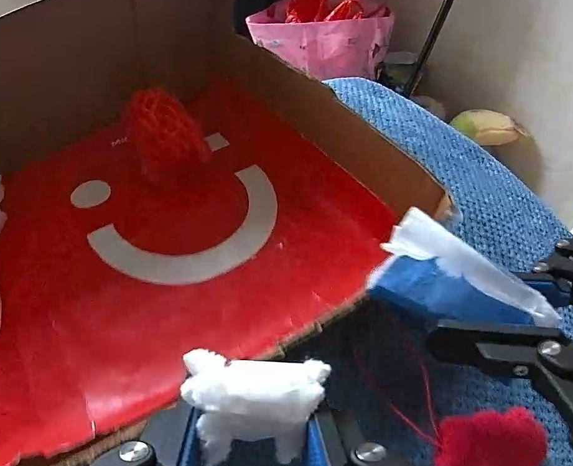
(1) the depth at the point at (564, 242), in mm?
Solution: 154 millimeters
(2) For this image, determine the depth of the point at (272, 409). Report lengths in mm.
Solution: 89 millimeters
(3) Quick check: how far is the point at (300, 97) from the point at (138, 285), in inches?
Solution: 6.7 inches
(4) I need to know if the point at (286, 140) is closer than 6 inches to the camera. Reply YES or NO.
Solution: NO
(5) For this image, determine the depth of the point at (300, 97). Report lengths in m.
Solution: 0.263 meters
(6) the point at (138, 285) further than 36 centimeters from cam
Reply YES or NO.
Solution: NO
